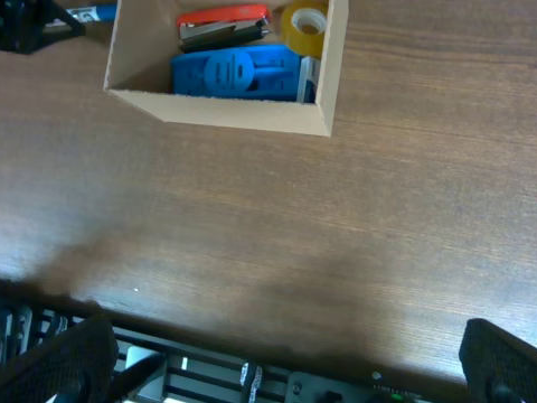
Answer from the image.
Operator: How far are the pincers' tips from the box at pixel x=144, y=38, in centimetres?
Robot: I estimate 36.0 cm.
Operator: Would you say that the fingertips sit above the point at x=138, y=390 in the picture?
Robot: Yes.
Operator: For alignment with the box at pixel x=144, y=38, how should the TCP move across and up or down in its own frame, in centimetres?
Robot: Go 14.7 cm left and 6.9 cm up.
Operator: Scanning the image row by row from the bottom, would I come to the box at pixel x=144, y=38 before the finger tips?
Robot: No.
